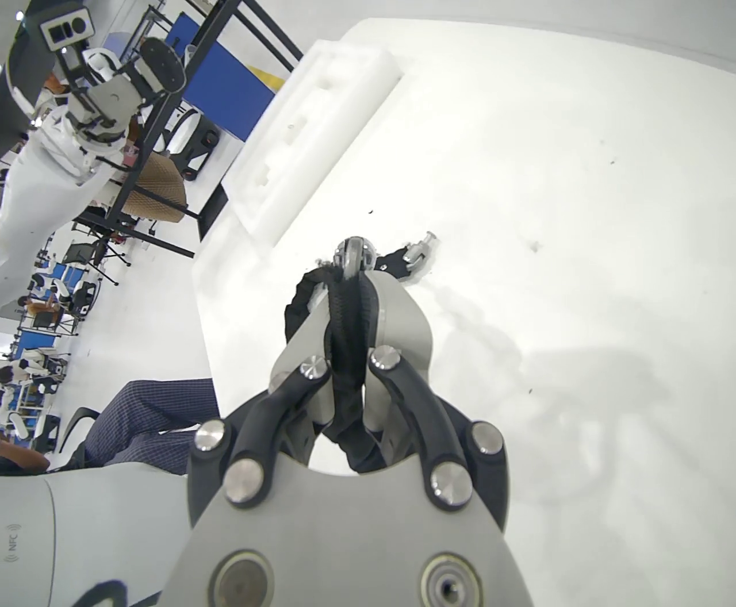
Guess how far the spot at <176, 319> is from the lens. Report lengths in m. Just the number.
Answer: 2.101
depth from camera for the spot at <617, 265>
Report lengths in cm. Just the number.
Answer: 16.7
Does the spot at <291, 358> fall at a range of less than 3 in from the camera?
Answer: Nope.
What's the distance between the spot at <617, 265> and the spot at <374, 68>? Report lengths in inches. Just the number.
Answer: 13.4
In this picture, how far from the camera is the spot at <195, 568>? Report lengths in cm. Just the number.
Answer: 4.5
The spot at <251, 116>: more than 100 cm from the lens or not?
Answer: Yep.
